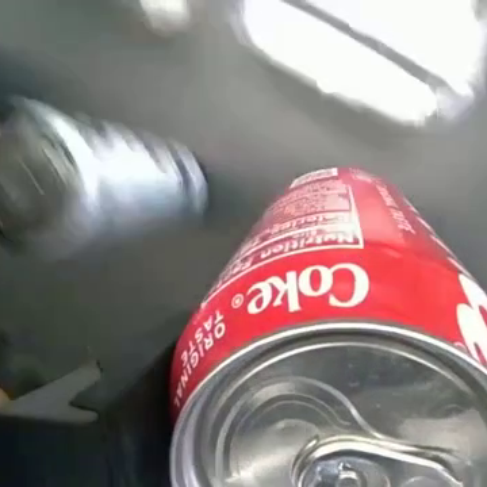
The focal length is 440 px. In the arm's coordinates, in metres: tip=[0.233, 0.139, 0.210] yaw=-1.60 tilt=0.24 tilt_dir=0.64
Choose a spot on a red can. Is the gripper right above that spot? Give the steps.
Red can: at (356, 365)
Where the gripper would land: (338, 321)
Offset right in the picture ~ 0.005 m
Offset up in the picture ~ 0.009 m, after correcting for the viewing angle (in raw pixels, the point is below the landing spot)
Picture right, in the arm's axes = (cos(yaw), sin(yaw)) = (cos(-1.60), sin(-1.60)) = (-0.029, -1.000)
Picture up, in the arm's axes = (-sin(yaw), cos(yaw)) = (1.000, -0.029)
Move = offset right * picture right + offset up * picture up = 0.005 * (-0.029, -1.000) + 0.009 * (1.000, -0.029) = (0.009, -0.005) m
Target = tip + move = (0.233, 0.139) + (0.009, -0.005) = (0.242, 0.134) m
Distance to move = sqrt(0.009**2 + (-0.005)**2) = 0.010 m
Lined up (within 0.02 m)? 0.010 < 0.02, so yes
